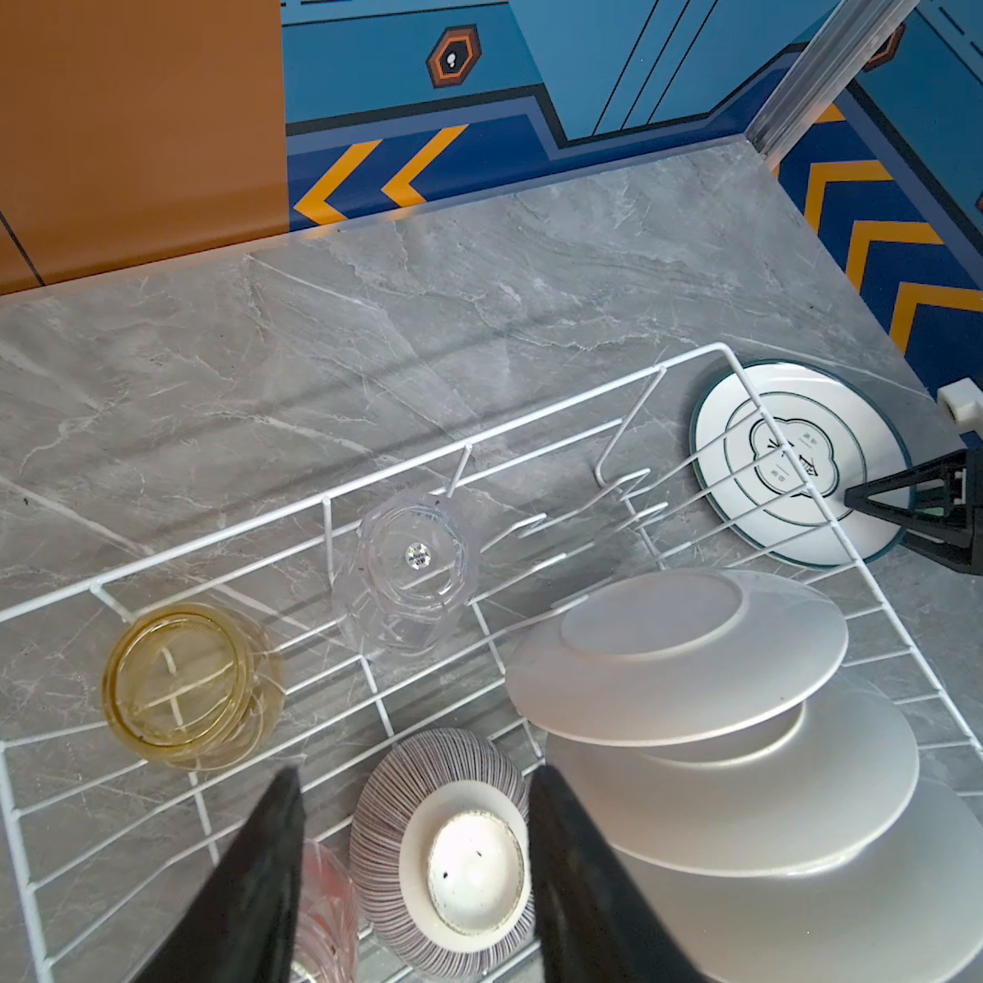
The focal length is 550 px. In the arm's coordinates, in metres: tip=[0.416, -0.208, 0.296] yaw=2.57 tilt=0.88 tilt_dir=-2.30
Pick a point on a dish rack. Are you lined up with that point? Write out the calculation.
Dish rack: pixel (118, 827)
Going straight down, the gripper lands at: (331, 753)
Gap right in the image ≈ -0.118 m
Gap up in the image ≈ -0.034 m
Image right, in the arm's axes = (cos(yaw), sin(yaw)) = (cos(2.57), sin(2.57)) = (-0.841, 0.541)
Image up, in the arm's axes = (-sin(yaw), cos(yaw)) = (-0.541, -0.841)
Move = gap right · image right + gap up · image up = -0.118 · (-0.841, 0.541) + (-0.034) · (-0.541, -0.841) = (0.118, -0.035) m
Goal = tip + move = (0.416, -0.208) + (0.118, -0.035) = (0.534, -0.243) m
Length of the move = √(0.118² + (-0.035)²) = 0.123 m
Lined up (within 0.02 m)? 0.123 ≥ 0.02, so no
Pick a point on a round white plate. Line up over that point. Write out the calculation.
Round white plate: pixel (688, 652)
Going straight down, the gripper lands at: (331, 753)
Gap right in the image ≈ 0.163 m
Gap up in the image ≈ 0.043 m
Image right, in the arm's axes = (cos(yaw), sin(yaw)) = (cos(2.57), sin(2.57)) = (-0.841, 0.541)
Image up, in the arm's axes = (-sin(yaw), cos(yaw)) = (-0.541, -0.841)
Move = gap right · image right + gap up · image up = 0.163 · (-0.841, 0.541) + 0.043 · (-0.541, -0.841) = (-0.160, 0.052) m
Goal = tip + move = (0.416, -0.208) + (-0.160, 0.052) = (0.256, -0.156) m
Length of the move = √((-0.160)² + 0.052²) = 0.168 m
Already lined up (within 0.02 m)? 0.168 ≥ 0.02, so no
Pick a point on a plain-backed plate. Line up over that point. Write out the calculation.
Plain-backed plate: pixel (731, 807)
Going straight down, the gripper lands at: (331, 753)
Gap right in the image ≈ 0.171 m
Gap up in the image ≈ -0.020 m
Image right, in the arm's axes = (cos(yaw), sin(yaw)) = (cos(2.57), sin(2.57)) = (-0.841, 0.541)
Image up, in the arm's axes = (-sin(yaw), cos(yaw)) = (-0.541, -0.841)
Move = gap right · image right + gap up · image up = 0.171 · (-0.841, 0.541) + (-0.020) · (-0.541, -0.841) = (-0.133, 0.109) m
Goal = tip + move = (0.416, -0.208) + (-0.133, 0.109) = (0.283, -0.099) m
Length of the move = √((-0.133)² + 0.109²) = 0.172 m
Already lined up (within 0.02 m)? 0.172 ≥ 0.02, so no
